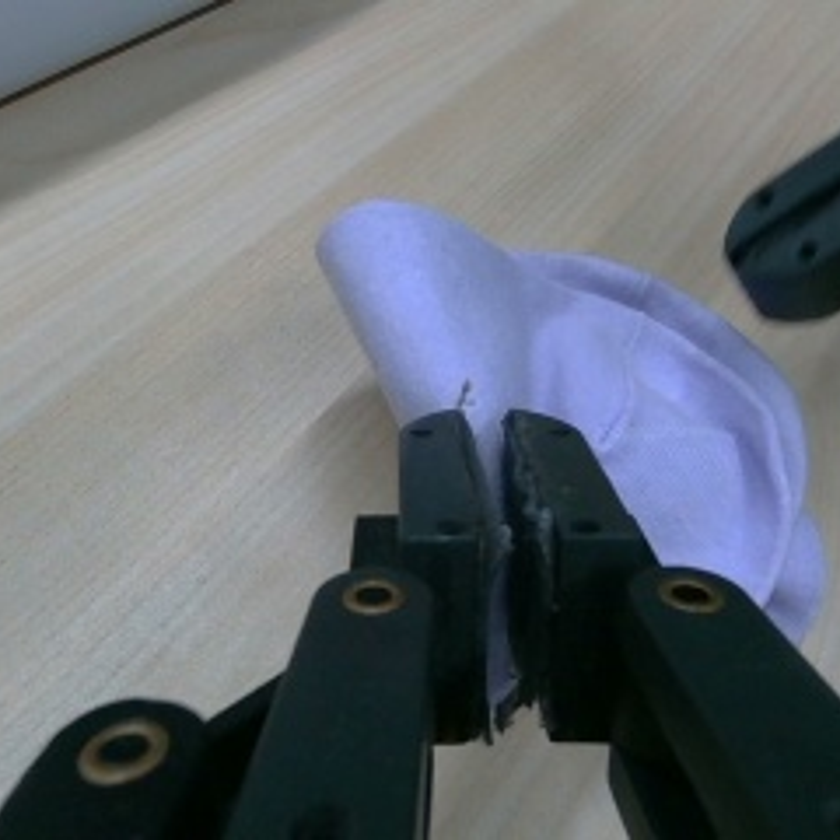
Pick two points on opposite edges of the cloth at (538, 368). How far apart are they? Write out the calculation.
Real size ≈ 9.3 cm
Opposite edges: (324, 266), (804, 495)
Apparent size = √((804 − 324)² + (495 − 266)²) = 532 px
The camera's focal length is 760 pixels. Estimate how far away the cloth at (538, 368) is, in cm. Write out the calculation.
Depth = focal length × real size ÷ apparent size = 760 × 9.3 ÷ 532 = 13.3 cm
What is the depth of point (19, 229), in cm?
17.3
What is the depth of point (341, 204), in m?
0.195
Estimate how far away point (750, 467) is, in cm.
13.5
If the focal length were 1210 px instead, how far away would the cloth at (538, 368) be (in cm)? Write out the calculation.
Depth = focal length × real size ÷ apparent size = 1210 × 9.3 ÷ 532 = 21.2 cm
